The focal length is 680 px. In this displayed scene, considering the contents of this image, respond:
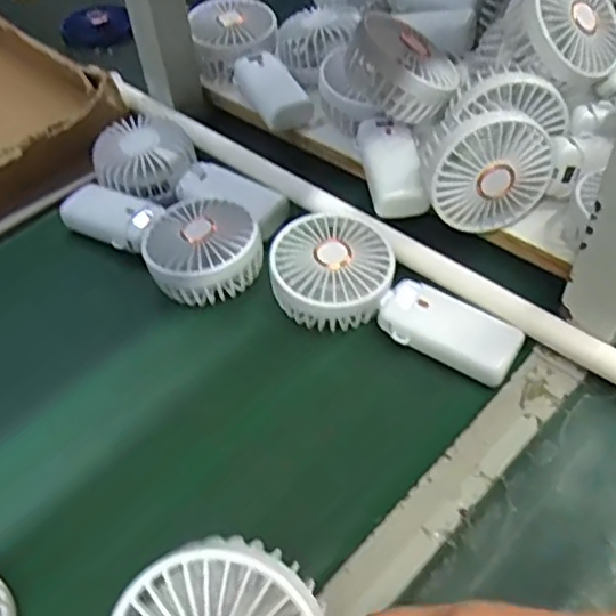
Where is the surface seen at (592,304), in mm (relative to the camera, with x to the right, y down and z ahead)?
(180, -2, 432)

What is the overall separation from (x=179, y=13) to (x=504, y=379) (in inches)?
16.21

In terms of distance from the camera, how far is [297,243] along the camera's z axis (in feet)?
1.604

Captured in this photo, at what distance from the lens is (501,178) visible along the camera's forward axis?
18.67 inches

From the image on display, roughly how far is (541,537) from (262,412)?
252 mm

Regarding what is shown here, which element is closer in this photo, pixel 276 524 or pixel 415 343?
pixel 415 343

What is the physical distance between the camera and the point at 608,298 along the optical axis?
41.9 cm

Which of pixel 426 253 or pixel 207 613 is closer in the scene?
pixel 207 613

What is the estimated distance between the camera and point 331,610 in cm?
36.0

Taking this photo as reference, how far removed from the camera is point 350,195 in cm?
54.4

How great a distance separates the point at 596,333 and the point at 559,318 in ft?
0.079

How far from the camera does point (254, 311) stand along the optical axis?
1.800 feet

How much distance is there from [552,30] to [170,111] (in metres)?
0.333

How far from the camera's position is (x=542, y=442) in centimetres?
41.0

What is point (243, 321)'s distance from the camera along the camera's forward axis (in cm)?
55.3

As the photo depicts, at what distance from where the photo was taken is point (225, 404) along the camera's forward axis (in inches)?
21.96

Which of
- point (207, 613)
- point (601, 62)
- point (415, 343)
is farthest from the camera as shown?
point (601, 62)

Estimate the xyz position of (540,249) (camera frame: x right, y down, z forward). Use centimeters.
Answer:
(16.9, -4.3, 49.8)

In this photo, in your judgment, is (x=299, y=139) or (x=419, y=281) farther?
(x=299, y=139)

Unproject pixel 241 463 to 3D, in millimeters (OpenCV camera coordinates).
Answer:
(-55, 128, 558)

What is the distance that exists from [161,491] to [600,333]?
1.146ft

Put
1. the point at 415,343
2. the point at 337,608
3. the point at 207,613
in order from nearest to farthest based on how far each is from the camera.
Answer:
1. the point at 207,613
2. the point at 337,608
3. the point at 415,343

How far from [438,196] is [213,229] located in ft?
0.549
